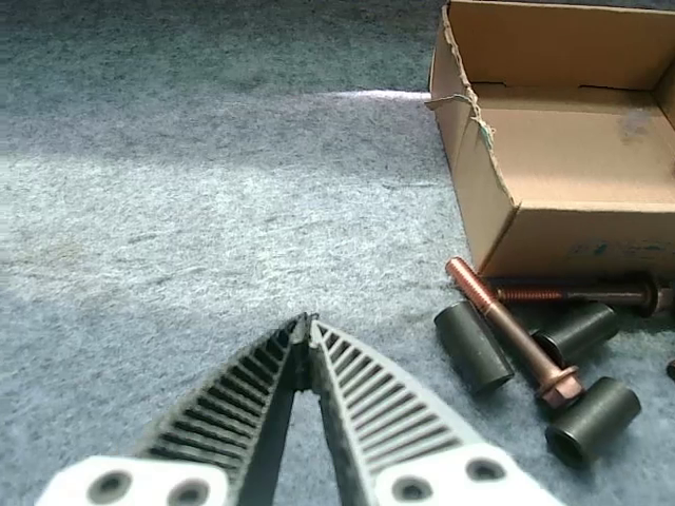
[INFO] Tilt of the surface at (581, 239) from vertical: 0°
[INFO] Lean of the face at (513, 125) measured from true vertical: 89°
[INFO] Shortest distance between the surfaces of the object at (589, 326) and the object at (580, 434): 0.4 inches
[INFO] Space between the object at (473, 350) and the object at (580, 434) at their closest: 0.8 inches
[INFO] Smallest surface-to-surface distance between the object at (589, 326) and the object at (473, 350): 0.7 inches
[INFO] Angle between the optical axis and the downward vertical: 35°
